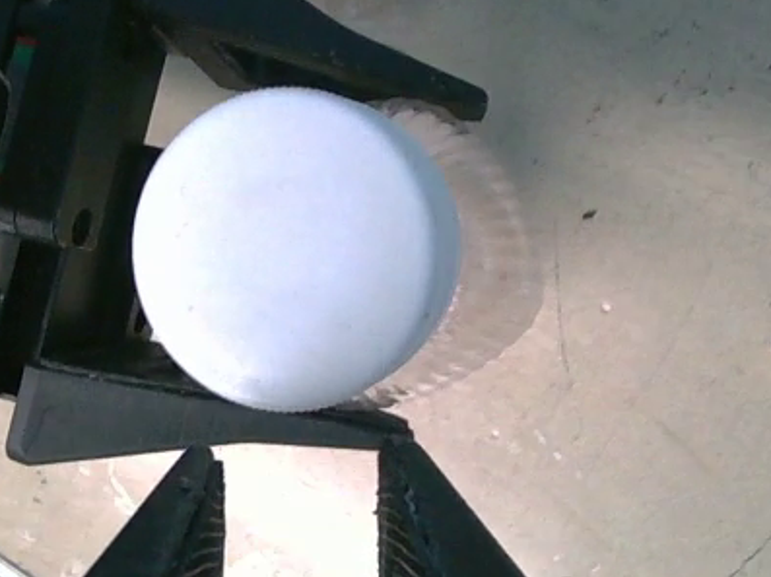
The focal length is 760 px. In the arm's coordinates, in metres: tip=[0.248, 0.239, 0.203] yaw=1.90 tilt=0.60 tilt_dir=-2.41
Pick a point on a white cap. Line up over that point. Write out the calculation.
White cap: at (300, 236)
Spot straight below the gripper: (443, 342)
Gap right in the picture ≈ 0.002 m
Gap up in the picture ≈ 0.031 m
Picture right, in the arm's axes = (cos(yaw), sin(yaw)) = (cos(1.90), sin(1.90)) = (-0.323, 0.946)
Picture up, in the arm's axes = (-sin(yaw), cos(yaw)) = (-0.946, -0.323)
Move = gap right × picture right + gap up × picture up = 0.002 × (-0.323, 0.946) + 0.031 × (-0.946, -0.323) = (-0.030, -0.008) m
Goal = tip + move = (0.248, 0.239) + (-0.030, -0.008) = (0.218, 0.231) m
Length of the move = √((-0.030)² + (-0.008)²) = 0.031 m
Lined up before moving (within 0.02 m)? 0.031 ≥ 0.02, so no
